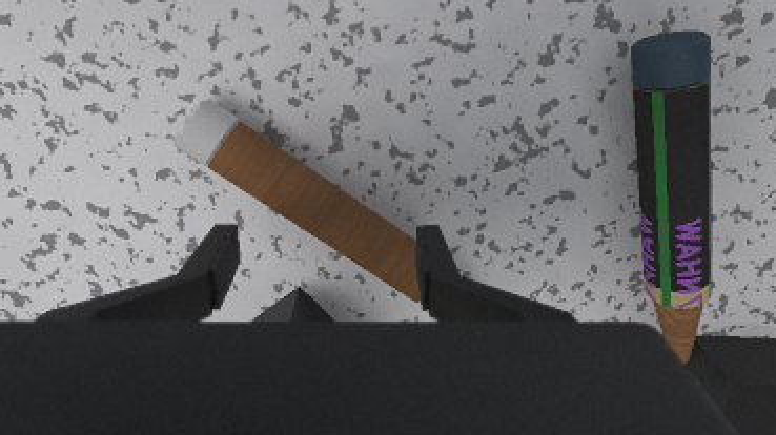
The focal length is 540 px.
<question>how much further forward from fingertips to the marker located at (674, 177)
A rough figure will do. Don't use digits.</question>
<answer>Twenty millimetres</answer>
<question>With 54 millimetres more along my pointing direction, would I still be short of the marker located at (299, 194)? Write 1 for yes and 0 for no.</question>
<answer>0</answer>
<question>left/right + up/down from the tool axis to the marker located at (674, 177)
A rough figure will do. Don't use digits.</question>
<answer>Right by ninety-four millimetres, up by eight millimetres</answer>
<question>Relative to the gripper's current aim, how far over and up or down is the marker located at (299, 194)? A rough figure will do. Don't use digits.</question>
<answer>Left by ten millimetres, up by two millimetres</answer>
